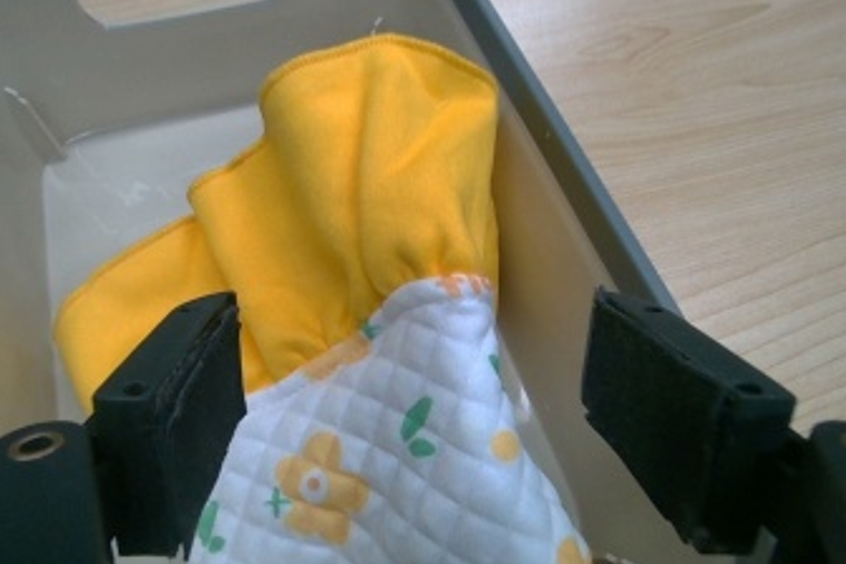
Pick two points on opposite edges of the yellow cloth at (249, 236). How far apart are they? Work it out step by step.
Actual span: about 16.2 cm
Edges: (55, 326), (494, 124)
Span in pixels = sqrt((494 - 55)^2 + (326 - 124)^2) = 483 px
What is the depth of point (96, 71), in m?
0.23
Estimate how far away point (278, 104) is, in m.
0.16
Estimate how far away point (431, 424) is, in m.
0.13
